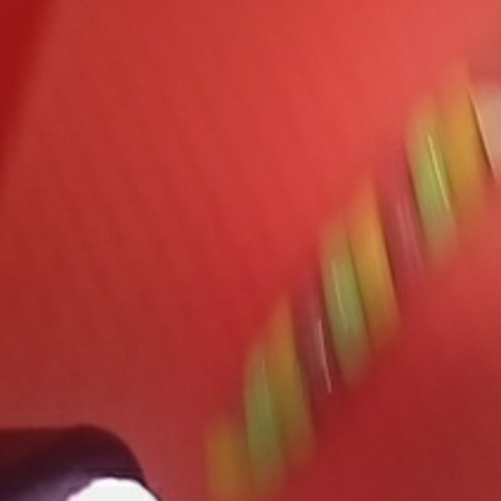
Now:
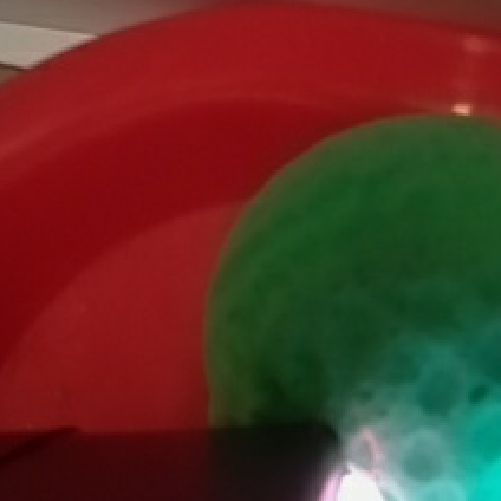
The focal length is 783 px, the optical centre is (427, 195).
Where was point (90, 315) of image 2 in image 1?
out of view
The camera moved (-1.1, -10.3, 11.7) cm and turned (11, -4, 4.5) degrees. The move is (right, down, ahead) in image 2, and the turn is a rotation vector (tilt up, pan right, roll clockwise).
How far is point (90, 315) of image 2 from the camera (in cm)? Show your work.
In image 1: out of view, so can't triangulate
Depth ≈ 9.3 cm
